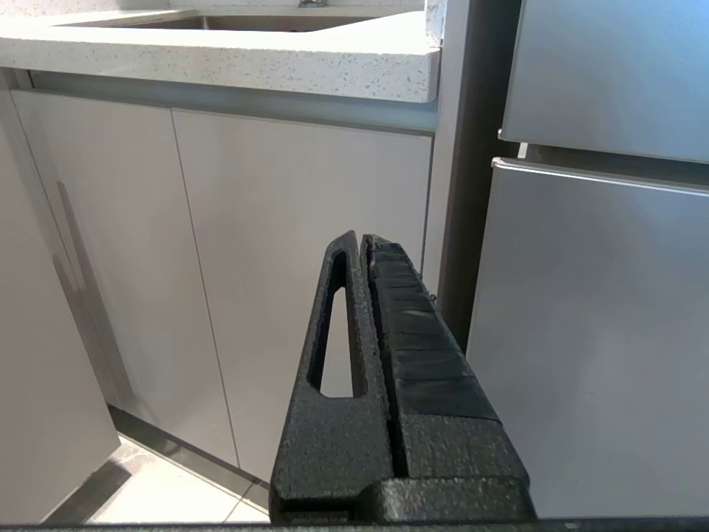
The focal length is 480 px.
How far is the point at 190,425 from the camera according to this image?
89.3 centimetres

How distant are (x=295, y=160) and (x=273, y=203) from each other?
66 mm

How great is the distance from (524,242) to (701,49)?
0.144 m

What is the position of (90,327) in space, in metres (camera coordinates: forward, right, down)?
(0.874, -0.510, 0.119)

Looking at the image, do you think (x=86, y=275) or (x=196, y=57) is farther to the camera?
(x=86, y=275)

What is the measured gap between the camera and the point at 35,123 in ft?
2.162

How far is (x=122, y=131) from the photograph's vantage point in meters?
0.597

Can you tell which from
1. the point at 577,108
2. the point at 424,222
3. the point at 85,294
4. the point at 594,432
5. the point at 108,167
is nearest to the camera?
the point at 577,108

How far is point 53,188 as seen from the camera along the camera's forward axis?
71.6 centimetres

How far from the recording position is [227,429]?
2.764ft

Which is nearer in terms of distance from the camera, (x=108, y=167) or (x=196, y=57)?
(x=196, y=57)

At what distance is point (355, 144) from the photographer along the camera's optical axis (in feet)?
1.559

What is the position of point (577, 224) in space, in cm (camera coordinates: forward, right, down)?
(32.1, 14.6, -2.8)

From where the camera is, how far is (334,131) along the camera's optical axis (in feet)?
1.568

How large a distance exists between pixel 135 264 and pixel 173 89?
0.308m

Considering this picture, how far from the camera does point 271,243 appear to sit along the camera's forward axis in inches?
23.09

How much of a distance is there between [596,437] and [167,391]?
739 millimetres
